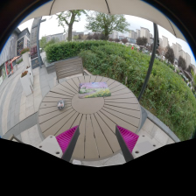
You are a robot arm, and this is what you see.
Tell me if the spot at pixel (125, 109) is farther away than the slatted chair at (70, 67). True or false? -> false
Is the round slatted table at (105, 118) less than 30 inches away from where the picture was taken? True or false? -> true
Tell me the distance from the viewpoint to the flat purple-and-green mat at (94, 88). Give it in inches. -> That's 26.8 inches.
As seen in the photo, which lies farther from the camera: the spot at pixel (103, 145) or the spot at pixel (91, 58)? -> The farther one is the spot at pixel (91, 58).
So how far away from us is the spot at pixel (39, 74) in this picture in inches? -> Looks like 106.2 inches.
